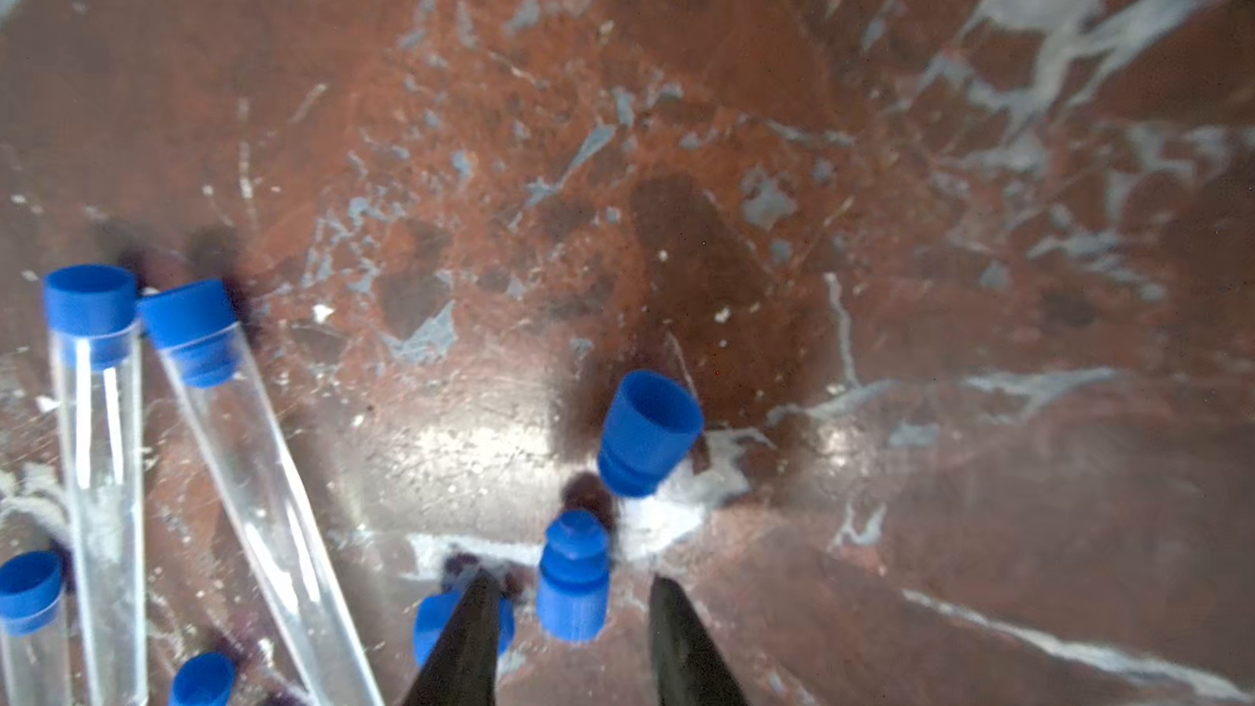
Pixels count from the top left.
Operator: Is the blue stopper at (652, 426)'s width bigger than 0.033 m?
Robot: No.
